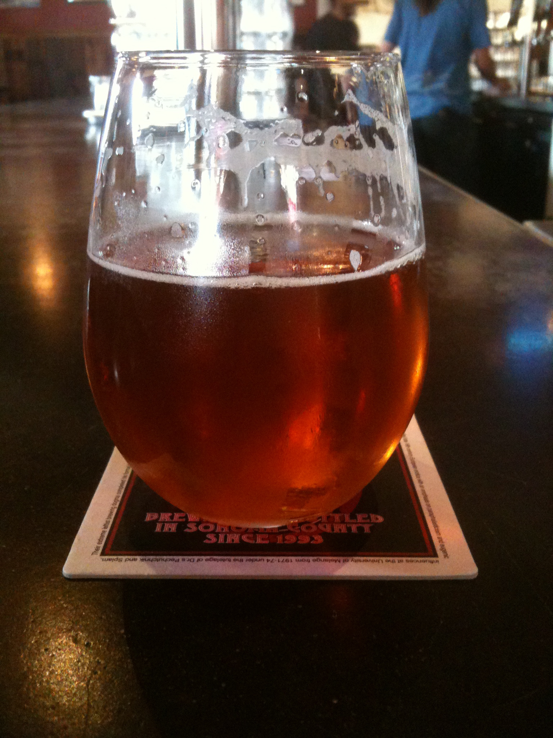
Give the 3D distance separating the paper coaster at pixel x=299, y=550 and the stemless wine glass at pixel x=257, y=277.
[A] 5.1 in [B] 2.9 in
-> B
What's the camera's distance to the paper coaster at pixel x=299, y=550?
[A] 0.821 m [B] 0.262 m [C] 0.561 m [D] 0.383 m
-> B
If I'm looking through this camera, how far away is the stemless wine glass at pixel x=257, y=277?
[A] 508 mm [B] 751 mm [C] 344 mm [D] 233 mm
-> D
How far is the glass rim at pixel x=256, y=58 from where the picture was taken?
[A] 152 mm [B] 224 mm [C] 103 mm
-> B
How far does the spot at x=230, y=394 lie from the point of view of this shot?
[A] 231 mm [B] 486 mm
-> A
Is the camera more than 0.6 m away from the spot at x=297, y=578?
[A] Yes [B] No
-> B
